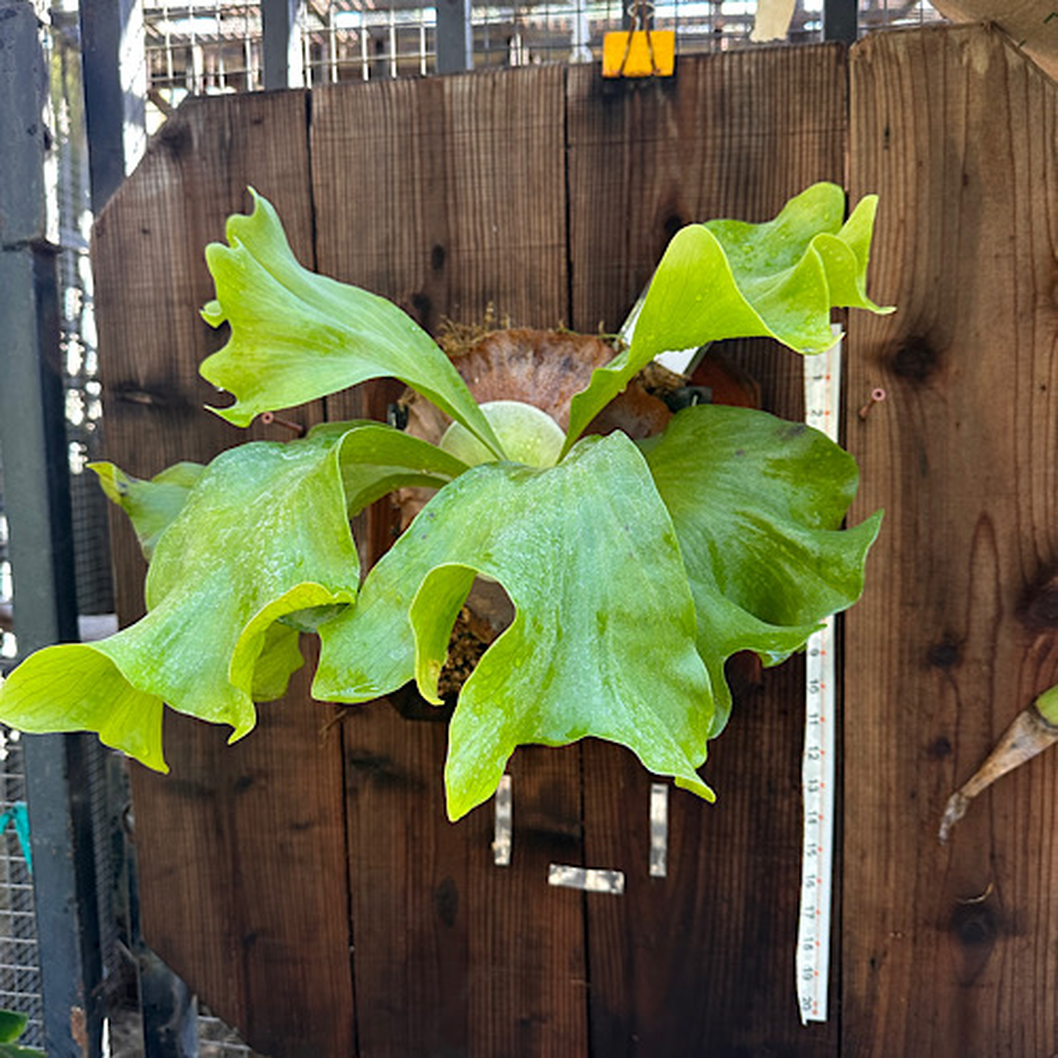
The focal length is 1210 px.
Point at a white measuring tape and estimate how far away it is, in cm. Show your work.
Location: (822, 741)
Edges: (815, 1020), (834, 348)
Span in the image = √((834 − 815)² + (1020 − 348)²) = 672 px
Actual span ≈ 52.0 cm
Distance from the camera = focal length × actual span ÷ span in the image = 1210 × 52.0 ÷ 672 = 93.6 cm
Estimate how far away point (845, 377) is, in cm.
91.7
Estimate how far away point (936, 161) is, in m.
0.892
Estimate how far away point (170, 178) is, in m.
0.992
